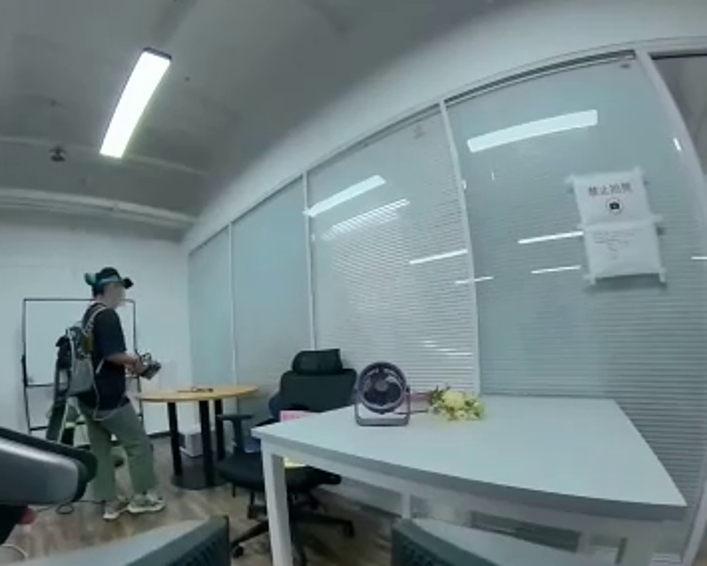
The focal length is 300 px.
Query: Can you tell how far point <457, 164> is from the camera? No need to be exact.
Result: Approximately 1.7 meters.
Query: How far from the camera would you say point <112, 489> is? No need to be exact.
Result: Approximately 1.2 meters.
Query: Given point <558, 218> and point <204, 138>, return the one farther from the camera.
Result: Point <204, 138>.
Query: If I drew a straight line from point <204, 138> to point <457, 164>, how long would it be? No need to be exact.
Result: Approximately 3.1 meters.
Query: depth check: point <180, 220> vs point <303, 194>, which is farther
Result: Point <180, 220>.
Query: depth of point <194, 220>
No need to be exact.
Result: Approximately 3.6 meters.
